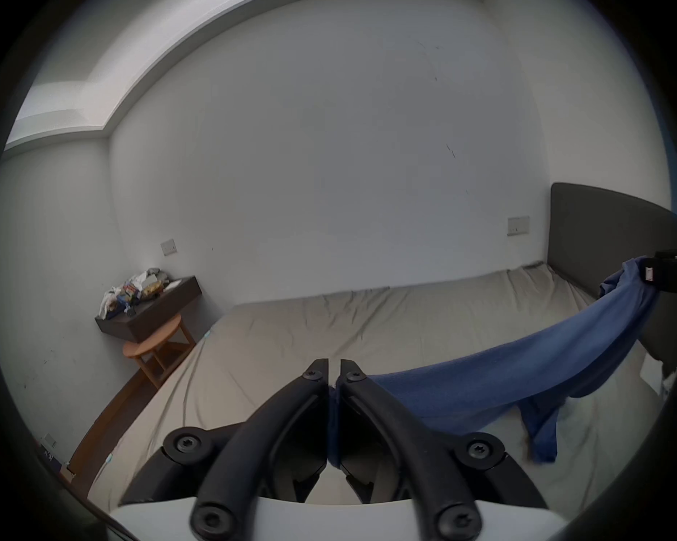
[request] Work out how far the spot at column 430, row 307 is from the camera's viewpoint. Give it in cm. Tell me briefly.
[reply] Its depth is about 81.6 cm.
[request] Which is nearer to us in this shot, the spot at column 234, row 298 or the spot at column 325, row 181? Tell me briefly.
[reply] It's the spot at column 325, row 181.
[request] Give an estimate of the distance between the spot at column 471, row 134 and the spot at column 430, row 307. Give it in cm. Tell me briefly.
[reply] Around 85.0 cm, point to point.
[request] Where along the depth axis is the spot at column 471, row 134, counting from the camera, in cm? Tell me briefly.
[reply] I'd estimate 70.8 cm.
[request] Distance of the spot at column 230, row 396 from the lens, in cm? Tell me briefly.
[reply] It's about 54.3 cm away.
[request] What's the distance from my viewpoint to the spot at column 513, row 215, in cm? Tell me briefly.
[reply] It's 81.0 cm away.
